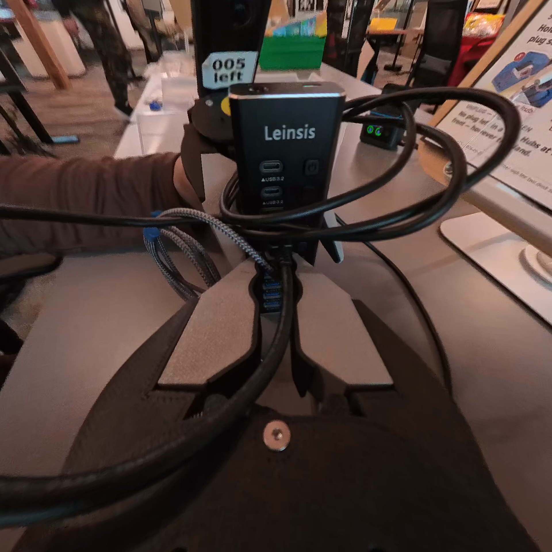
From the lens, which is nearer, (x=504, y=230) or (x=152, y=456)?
(x=152, y=456)

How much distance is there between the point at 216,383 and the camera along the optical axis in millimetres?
64

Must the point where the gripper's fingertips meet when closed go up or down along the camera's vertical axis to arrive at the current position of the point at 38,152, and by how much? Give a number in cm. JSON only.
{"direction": "up", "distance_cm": 95.1}

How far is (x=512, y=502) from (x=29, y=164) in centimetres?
47.5

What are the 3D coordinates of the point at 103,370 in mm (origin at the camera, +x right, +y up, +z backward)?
(-137, -75, -184)

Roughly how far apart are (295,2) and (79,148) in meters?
2.429

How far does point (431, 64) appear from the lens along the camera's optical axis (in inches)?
77.74

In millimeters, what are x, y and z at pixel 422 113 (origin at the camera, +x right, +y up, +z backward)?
(383, 425, -605)

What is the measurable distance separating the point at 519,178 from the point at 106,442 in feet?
0.955

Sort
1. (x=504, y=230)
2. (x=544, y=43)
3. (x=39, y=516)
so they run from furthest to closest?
(x=504, y=230) → (x=544, y=43) → (x=39, y=516)

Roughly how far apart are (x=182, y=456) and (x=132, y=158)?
28.3cm

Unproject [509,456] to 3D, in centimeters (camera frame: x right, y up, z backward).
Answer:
(15.3, -11.8, -15.2)

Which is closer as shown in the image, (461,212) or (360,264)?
(360,264)

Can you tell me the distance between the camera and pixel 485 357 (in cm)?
19.4

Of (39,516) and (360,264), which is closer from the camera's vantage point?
(39,516)

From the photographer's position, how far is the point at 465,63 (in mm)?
1787

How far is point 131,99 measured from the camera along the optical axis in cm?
339.0

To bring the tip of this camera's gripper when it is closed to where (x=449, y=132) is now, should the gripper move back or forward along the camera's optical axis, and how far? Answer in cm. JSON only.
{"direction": "forward", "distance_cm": 7.8}

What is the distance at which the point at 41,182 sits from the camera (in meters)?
0.233

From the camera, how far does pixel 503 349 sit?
0.199 m

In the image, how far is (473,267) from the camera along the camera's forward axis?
260 millimetres

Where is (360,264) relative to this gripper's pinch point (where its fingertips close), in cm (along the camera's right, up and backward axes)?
(9.6, -0.2, -10.8)

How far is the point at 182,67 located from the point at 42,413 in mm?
1348

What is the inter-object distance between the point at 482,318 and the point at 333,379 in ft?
0.768

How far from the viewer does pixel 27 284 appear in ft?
3.888

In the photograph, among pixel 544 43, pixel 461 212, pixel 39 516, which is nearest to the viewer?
pixel 39 516

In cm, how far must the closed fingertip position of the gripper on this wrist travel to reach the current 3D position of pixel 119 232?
20.7
